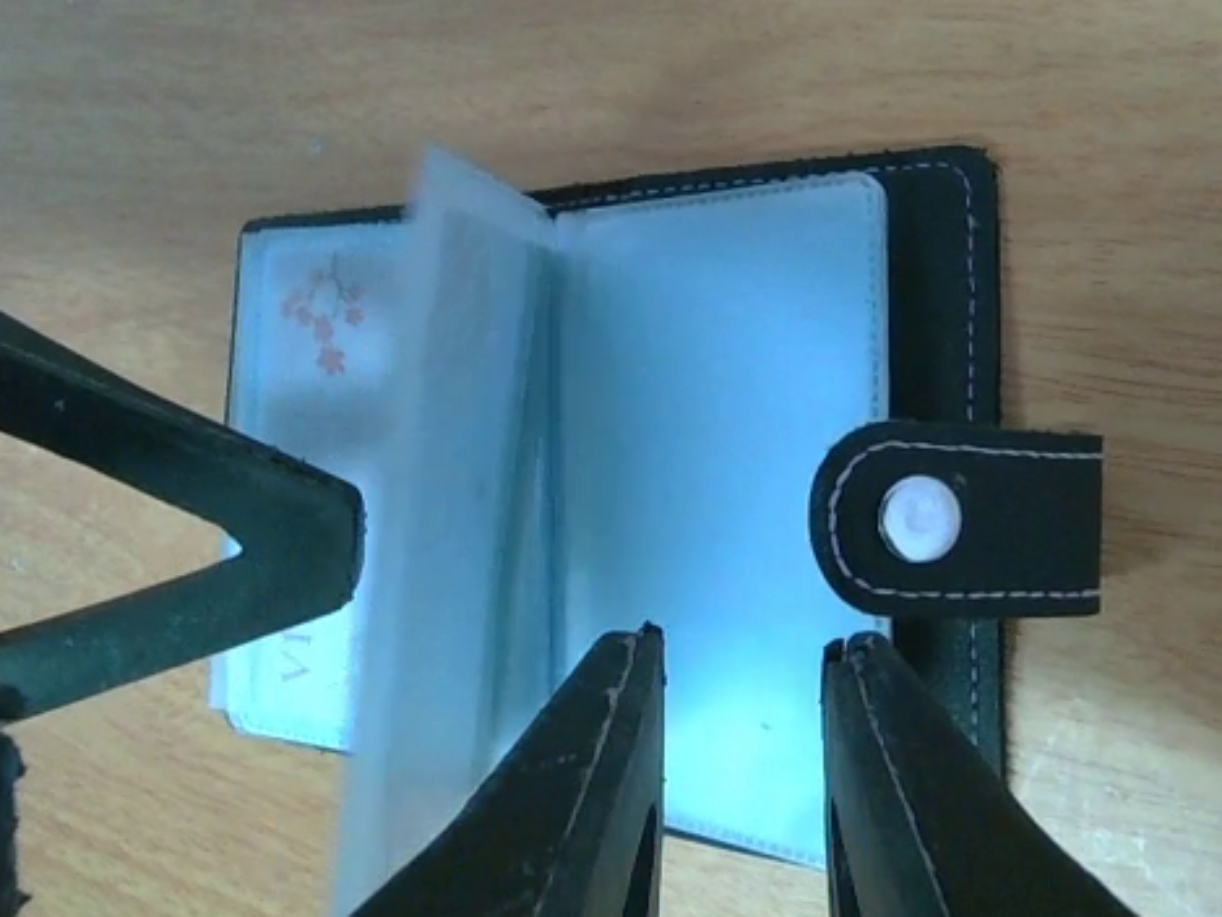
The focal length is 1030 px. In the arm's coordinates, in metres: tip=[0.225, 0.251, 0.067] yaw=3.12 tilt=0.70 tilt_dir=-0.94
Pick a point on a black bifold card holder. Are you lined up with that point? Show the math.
Black bifold card holder: pixel (686, 405)
Where the gripper would land, going straight down: (849, 635)
Gap right in the image ≈ -0.033 m
Gap up in the image ≈ 0.027 m
Image right, in the arm's axes = (cos(yaw), sin(yaw)) = (cos(3.12), sin(3.12)) = (-1.000, 0.022)
Image up, in the arm's axes = (-sin(yaw), cos(yaw)) = (-0.022, -1.000)
Move = gap right × image right + gap up × image up = -0.033 × (-1.000, 0.022) + 0.027 × (-0.022, -1.000) = (0.032, -0.028) m
Goal = tip + move = (0.225, 0.251) + (0.032, -0.028) = (0.257, 0.223) m
Length of the move = √(0.032² + (-0.028)²) = 0.043 m
Lined up (within 0.02 m)? 0.043 ≥ 0.02, so no
